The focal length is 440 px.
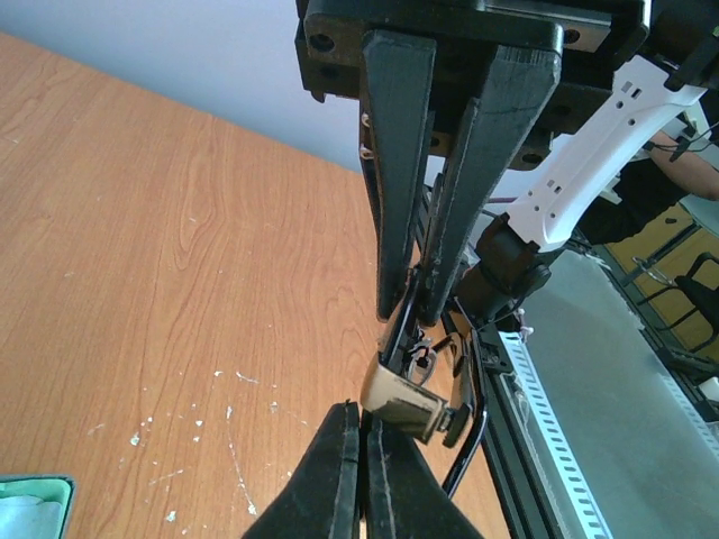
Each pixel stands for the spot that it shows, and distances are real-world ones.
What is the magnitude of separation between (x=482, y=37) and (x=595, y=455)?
0.552 metres

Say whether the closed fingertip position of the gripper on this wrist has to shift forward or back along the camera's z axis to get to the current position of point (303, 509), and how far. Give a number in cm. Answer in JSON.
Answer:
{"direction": "back", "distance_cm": 4.0}

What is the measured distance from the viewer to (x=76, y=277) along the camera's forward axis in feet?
1.171

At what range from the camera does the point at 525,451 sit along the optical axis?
46.3 centimetres

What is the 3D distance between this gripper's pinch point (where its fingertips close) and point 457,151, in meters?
0.075

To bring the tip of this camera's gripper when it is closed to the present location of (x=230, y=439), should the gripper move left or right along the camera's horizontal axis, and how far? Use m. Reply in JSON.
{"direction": "left", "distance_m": 0.095}

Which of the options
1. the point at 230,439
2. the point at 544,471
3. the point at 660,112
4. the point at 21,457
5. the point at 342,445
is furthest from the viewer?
the point at 544,471

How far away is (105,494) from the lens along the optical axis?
26.6cm

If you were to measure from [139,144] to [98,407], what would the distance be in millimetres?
335

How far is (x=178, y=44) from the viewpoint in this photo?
1.995ft

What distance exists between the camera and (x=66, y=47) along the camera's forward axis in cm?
59.2

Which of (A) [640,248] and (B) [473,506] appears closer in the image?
(B) [473,506]

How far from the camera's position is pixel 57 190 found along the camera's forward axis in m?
0.410

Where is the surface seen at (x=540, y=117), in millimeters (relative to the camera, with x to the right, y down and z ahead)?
(65, -54, 154)

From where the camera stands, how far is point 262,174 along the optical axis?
1.947ft

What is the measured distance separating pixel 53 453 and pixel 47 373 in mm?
57

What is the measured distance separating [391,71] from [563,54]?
0.197ft

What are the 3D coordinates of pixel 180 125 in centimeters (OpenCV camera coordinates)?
(-23.3, -19.4, 58.1)

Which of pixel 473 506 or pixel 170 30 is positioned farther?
pixel 170 30

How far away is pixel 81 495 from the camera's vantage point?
260 mm

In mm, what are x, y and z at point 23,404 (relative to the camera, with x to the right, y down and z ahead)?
(-213, 86, 278)

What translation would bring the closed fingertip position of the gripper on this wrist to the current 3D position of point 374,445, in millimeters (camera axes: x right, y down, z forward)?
(2, -5, -19)

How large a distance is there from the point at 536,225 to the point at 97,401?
1.394ft

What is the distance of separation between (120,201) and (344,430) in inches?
17.29

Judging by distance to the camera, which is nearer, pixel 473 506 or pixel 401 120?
pixel 401 120

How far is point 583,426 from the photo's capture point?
1.789 feet

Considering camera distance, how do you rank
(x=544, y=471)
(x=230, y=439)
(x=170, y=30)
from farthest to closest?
(x=170, y=30)
(x=544, y=471)
(x=230, y=439)
